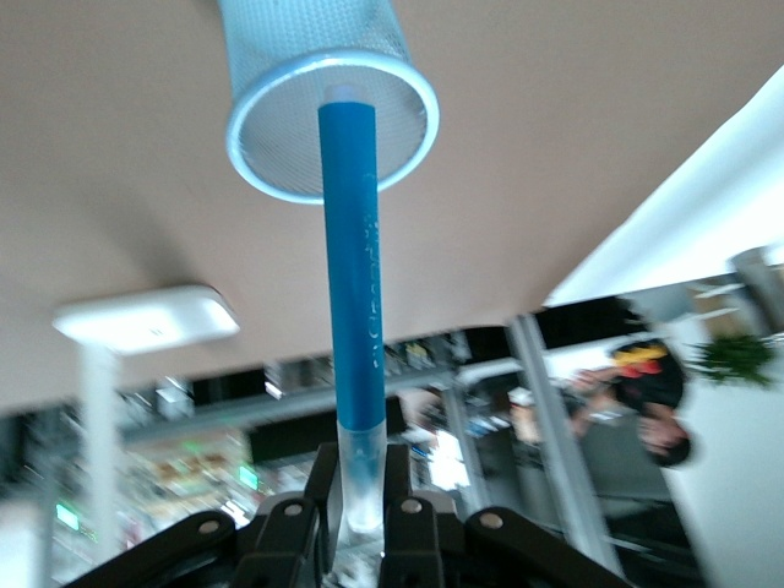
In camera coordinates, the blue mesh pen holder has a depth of 16 centimeters.
